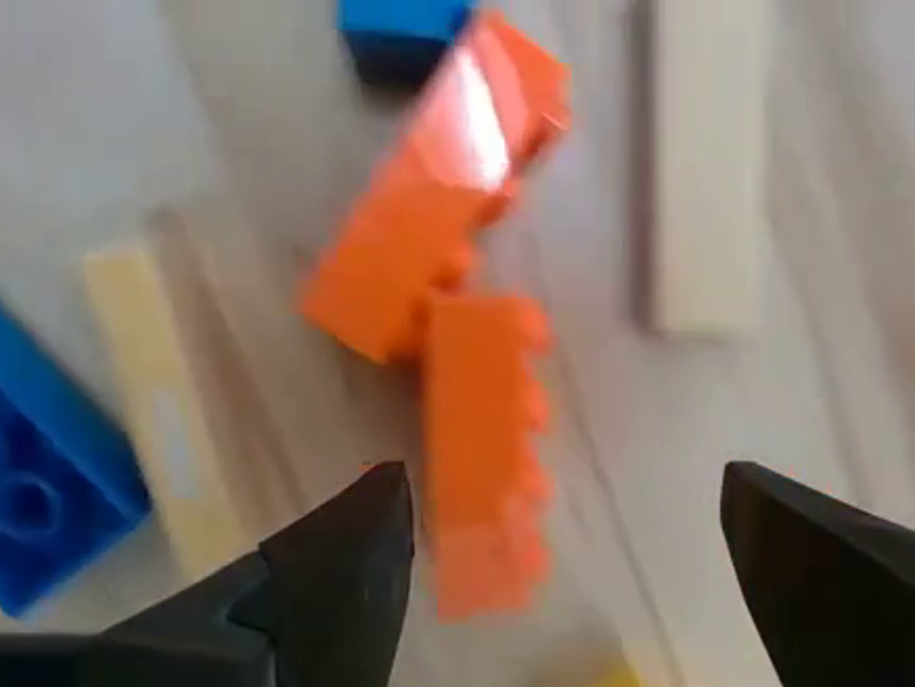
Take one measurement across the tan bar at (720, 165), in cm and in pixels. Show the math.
True size ≈ 2.5 cm
Edges: (654, 164), (763, 166)
Size in pixels = √((763 - 654)² + (166 - 164)²) = 109 px
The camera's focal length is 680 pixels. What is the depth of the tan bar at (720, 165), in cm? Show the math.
Distance from the camera = focal length × true size / size in pixels = 680 × 2.5 / 109 = 15.6 cm
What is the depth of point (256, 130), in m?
0.15
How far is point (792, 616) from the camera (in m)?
0.09
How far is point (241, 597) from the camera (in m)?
0.07
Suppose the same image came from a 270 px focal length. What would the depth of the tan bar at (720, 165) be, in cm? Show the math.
Distance from the camera = focal length × true size / size in pixels = 270 × 2.5 / 109 = 6.2 cm
